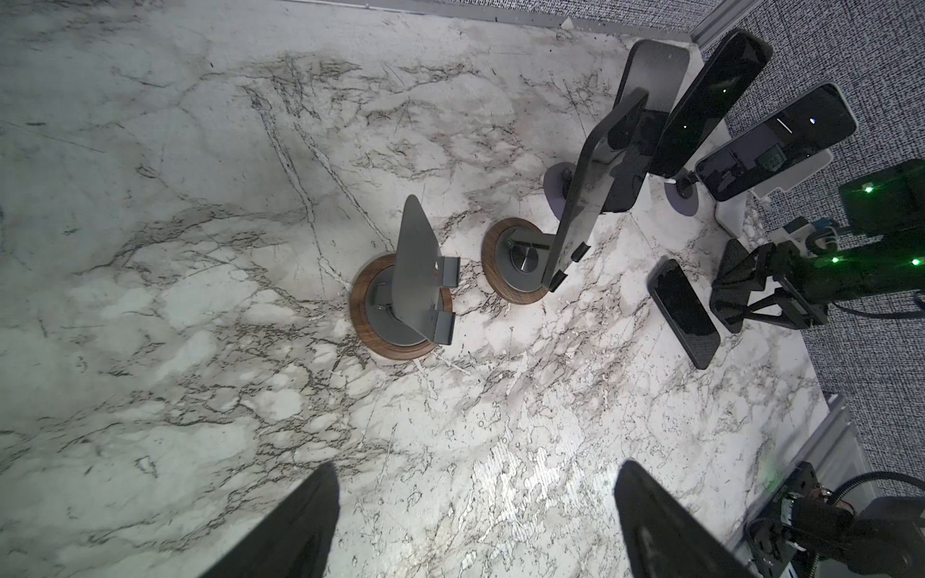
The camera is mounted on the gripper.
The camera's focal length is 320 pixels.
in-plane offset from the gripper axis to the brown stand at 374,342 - 86 millimeters to the left; 72 millimeters down
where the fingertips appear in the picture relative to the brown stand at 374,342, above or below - below
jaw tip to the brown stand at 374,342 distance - 207 millimeters
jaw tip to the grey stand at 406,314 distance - 107 millimeters
